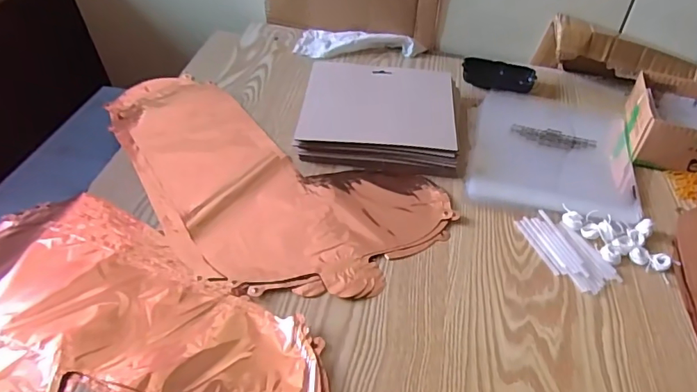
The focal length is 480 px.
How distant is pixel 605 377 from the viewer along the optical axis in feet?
1.318

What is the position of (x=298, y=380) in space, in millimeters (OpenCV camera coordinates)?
(-39, 152, 404)

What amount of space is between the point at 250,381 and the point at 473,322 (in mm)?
204

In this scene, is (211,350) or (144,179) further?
(144,179)

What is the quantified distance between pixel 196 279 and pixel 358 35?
1.587 ft

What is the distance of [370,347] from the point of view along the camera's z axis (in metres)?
0.431

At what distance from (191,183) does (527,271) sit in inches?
15.16

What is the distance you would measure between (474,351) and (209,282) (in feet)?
0.854

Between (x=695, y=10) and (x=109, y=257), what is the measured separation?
2.894 feet

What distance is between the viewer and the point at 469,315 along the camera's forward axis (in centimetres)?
45.0

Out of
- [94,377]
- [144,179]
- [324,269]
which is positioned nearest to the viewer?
[94,377]

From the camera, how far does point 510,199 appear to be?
22.20 inches

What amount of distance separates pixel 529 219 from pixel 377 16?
0.445 meters

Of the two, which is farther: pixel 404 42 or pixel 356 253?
pixel 404 42

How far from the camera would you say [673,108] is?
62.7 centimetres

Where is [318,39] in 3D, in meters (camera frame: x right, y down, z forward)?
(-0.045, -0.255, 0.806)

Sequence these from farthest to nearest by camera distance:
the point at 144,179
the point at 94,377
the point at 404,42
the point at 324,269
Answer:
the point at 404,42
the point at 144,179
the point at 324,269
the point at 94,377

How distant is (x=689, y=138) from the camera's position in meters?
0.545

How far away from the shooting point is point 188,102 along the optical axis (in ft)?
2.290

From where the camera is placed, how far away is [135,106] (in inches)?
27.23

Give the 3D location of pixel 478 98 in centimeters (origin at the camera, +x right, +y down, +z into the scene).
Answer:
(19.6, -14.6, 70.2)

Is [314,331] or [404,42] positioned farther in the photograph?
[404,42]

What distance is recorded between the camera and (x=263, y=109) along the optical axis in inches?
27.26
